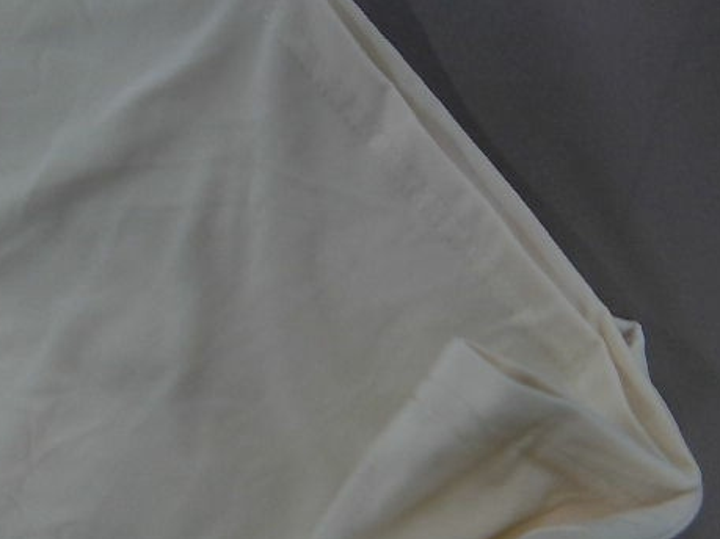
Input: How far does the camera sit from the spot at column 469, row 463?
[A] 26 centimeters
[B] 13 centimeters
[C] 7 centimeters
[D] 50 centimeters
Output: [A]
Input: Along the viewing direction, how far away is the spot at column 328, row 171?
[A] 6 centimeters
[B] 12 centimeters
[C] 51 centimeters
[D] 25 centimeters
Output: [D]
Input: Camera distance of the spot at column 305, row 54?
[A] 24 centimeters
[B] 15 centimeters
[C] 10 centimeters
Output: [A]
